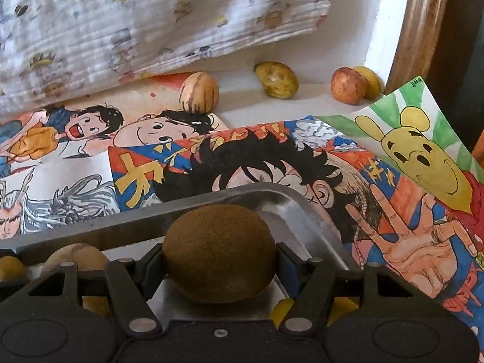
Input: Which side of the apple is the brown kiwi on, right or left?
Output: left
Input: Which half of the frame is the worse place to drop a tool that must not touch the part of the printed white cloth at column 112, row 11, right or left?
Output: left
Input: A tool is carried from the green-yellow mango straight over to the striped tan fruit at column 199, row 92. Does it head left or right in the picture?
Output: left
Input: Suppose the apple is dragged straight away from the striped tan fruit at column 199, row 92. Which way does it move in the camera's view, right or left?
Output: right
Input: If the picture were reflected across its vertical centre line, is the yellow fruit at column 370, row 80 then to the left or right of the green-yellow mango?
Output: left
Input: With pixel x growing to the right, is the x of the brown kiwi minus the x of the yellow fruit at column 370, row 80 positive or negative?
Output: negative
